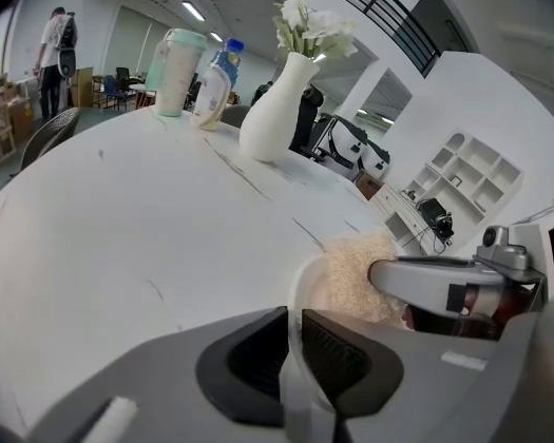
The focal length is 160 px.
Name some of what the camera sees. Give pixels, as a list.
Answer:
- white plate [303,401]

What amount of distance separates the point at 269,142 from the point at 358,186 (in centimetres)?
216.0

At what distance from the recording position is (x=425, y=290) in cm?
7.3

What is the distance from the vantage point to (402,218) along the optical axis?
4.627ft

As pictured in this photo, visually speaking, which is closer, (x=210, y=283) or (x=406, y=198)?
(x=210, y=283)

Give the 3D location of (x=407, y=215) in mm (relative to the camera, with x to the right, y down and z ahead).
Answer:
(1366, -78, 1360)

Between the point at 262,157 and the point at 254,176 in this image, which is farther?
the point at 262,157

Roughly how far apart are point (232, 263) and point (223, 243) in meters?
0.021

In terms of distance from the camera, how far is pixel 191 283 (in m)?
0.099

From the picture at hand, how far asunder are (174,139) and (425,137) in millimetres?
2958

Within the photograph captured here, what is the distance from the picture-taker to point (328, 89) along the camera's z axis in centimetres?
412.7

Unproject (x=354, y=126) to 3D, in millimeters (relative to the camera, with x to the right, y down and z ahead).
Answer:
(949, -1230, 1724)

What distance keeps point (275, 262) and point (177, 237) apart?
8.7 centimetres

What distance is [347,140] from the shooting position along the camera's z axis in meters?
1.769

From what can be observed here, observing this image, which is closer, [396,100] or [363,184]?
[363,184]

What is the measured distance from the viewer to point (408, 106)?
2025 mm

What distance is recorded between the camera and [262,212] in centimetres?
19.0

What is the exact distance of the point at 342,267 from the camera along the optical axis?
0.136m
